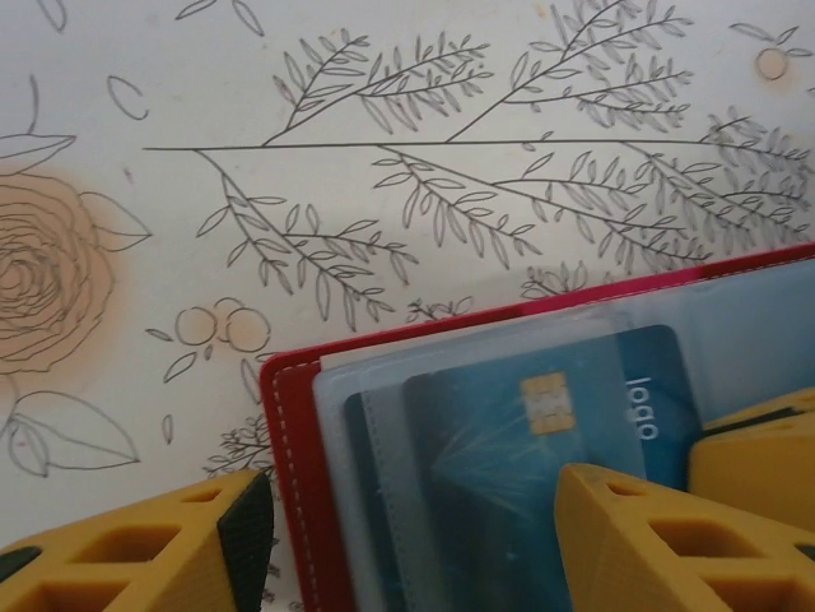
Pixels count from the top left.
Per the end effector's camera, does it need to go up or down to point at the red folding card holder seen at (287, 375)? Return JSON. Answer: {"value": "up"}
Horizontal alignment with the red folding card holder seen at (287, 375) requires moving which way, left or right? Return JSON. Answer: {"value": "left"}
How much more must the gripper move forward for its fingers to be level with the red folding card holder seen at (287, 375)? Measure in cm. Return JSON. Answer: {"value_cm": 1.5}
